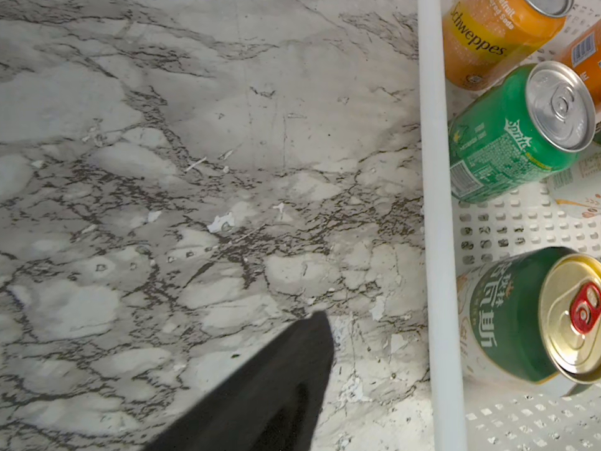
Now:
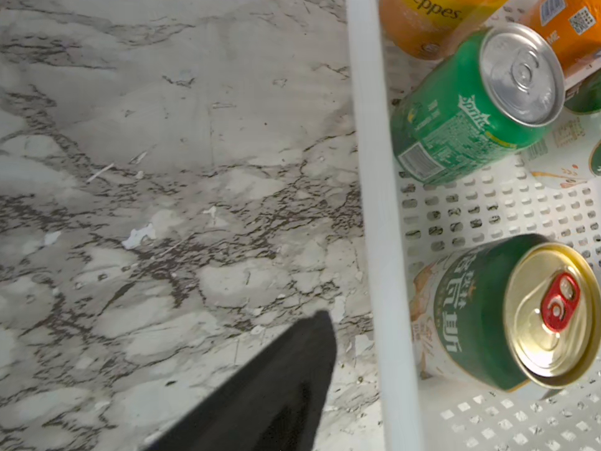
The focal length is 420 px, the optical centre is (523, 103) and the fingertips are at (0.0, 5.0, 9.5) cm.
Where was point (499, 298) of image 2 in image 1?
[534, 298]
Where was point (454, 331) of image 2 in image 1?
[491, 328]
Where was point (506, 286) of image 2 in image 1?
[540, 287]
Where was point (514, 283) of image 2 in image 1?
[548, 285]
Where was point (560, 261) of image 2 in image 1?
[587, 272]
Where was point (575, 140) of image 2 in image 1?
[599, 171]
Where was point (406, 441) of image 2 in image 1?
[452, 429]
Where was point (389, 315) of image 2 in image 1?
[441, 307]
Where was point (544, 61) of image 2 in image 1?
[578, 96]
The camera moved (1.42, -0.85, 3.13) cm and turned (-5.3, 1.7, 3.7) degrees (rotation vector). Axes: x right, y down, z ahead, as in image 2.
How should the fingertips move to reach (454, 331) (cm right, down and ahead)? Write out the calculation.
Same point in image 1: (491, 328)
Lens distortion: small
Without the rotation = (491, 328) rotated by (5.3, -1.7, -3.7) degrees = (493, 283)
Disparity in y = 283 - 331 = -48 px
Pixels from centre = 283 - 103 = 180 px
Depth = (focal length × move down - pixels from centre × move ahead) / disparity = (420 × (-0.85) - 180 × 3.13) / (-48) = (-357 - 563.4) / (-48) = -920.4 / (-48) = 19.2 cm
Right of the camera ≈ -3.1 cm
Down from the camera ≈ 9.8 cm
Offset = (right, down, depth) - fingertips = (-3.1, 9.8, 19.2) - (0.0, 5.0, 9.5) = (-3.1, 4.8, 9.7) cm
Would closing now pinch that exact spot? no
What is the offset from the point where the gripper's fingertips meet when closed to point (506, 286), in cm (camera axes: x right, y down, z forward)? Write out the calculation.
Same point in image 1: (540, 287)
Lens distortion: small
Without the rotation = (540, 287) rotated by (5.3, -1.7, -3.7) degrees = (537, 241)
Disparity in y = 241 - 286 = -45 px
Pixels from centre = 241 - 103 = 138 px
Depth = (focal length × move down - pixels from centre × move ahead) / disparity = (420 × (-0.85) - 138 × 3.13) / (-45) = (-357 - 431.94) / (-45) = -788.94 / (-45) = 17.5 cm
Right of the camera ≈ -0.7 cm
Down from the camera ≈ 7.1 cm
Offset = (right, down, depth) - fingertips = (-0.7, 7.1, 17.5) - (0.0, 5.0, 9.5) = (-0.7, 2.1, 8.0) cm
Would closing now pinch that exact spot? no
